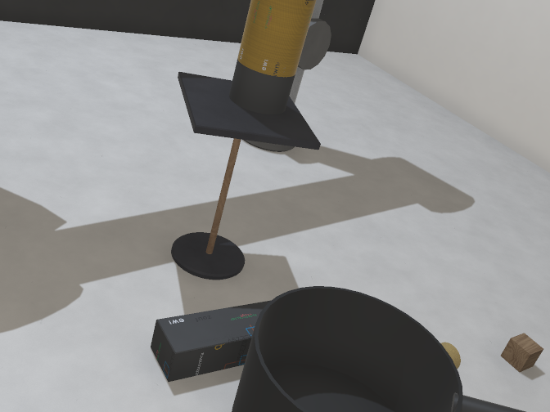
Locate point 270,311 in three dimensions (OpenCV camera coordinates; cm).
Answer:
(-0.4, 8.8, 52.3)

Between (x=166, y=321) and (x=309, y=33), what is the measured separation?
543 mm

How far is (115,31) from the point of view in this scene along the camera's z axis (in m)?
1.362

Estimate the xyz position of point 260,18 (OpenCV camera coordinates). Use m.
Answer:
(-0.013, -0.174, 0.579)

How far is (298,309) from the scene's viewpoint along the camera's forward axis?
0.558 metres

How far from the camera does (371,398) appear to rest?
584 mm

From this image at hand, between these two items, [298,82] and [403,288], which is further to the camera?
[298,82]

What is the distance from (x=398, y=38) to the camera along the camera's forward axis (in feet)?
5.306

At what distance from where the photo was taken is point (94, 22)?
4.355 ft

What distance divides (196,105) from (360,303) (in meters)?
0.241

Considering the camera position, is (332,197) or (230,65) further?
(230,65)

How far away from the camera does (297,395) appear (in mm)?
563

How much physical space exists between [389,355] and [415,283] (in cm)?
22.8

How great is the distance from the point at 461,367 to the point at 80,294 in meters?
0.402

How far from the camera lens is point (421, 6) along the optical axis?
1549 millimetres

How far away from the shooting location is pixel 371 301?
1.852ft

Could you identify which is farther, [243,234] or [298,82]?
[298,82]
